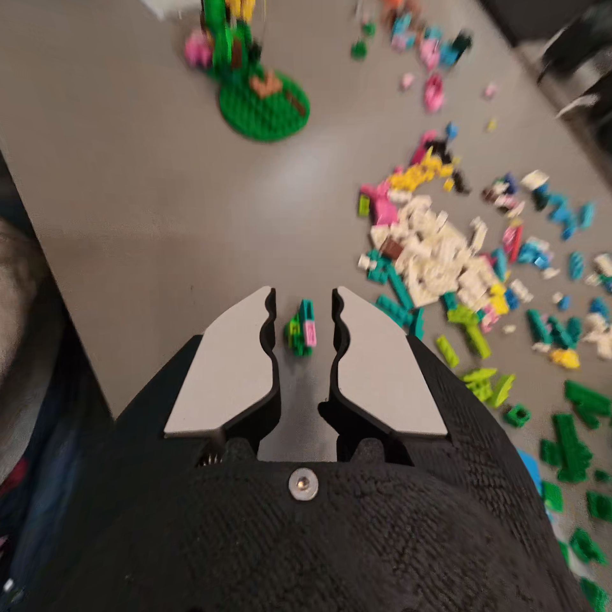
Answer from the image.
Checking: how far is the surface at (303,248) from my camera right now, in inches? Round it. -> 8 inches
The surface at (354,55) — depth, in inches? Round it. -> 11 inches
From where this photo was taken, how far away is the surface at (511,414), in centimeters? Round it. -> 20 centimeters
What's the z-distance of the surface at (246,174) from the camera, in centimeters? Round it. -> 20 centimeters
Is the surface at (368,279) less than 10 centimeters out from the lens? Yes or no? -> no
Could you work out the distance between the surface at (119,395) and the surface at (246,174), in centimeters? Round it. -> 17 centimeters
